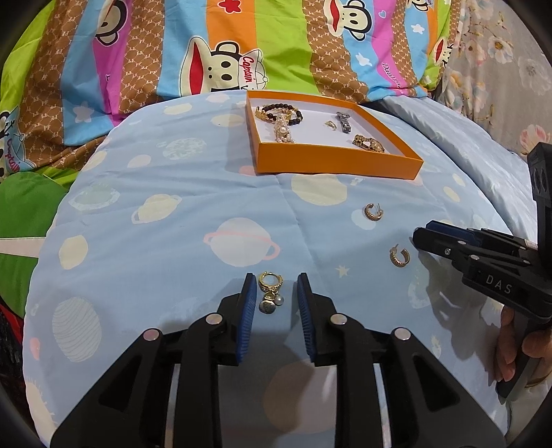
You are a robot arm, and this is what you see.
In this picture, how far from the camera is pixel 189,186? 176 mm
Tell me the distance from the viewpoint to pixel 288,157. 187 mm
Identify whichever of pixel 121,205 and pixel 279,345 lies farther from the camera. Pixel 121,205
From the viewpoint of this shot, is pixel 417,293 under 53 mm away? Nope
Give the depth of pixel 118,190 relative to the camera. 164 mm
From where this photo was taken, how far away is pixel 294,291? 127 mm
